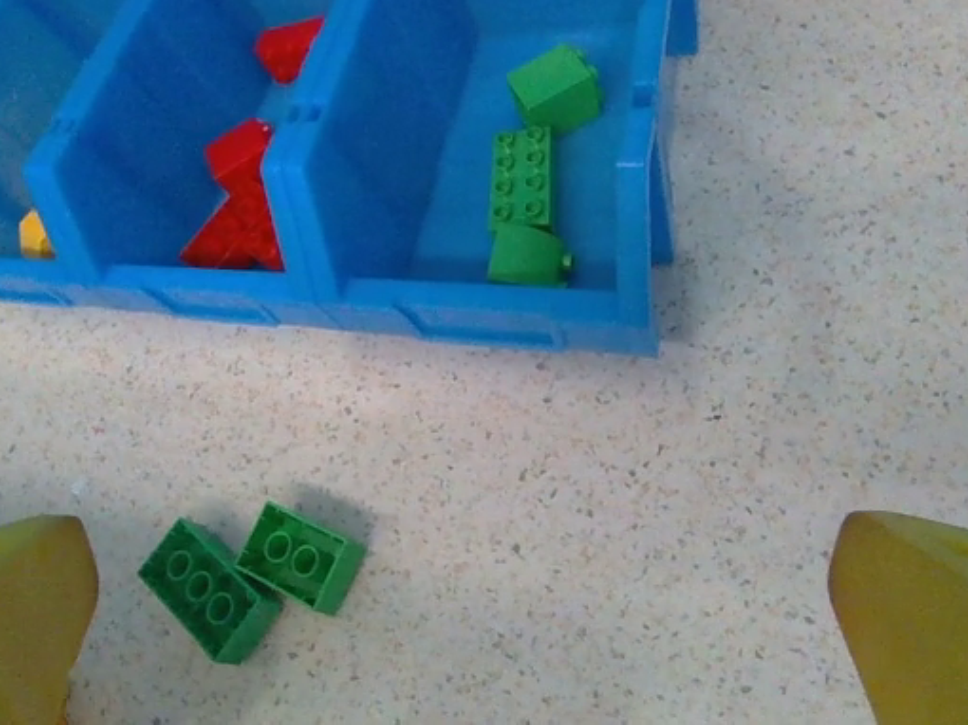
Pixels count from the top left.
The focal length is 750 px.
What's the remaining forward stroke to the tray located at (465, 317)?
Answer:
22 cm.
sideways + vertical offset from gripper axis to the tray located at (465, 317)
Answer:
Right: 1 cm / down: 9 cm.
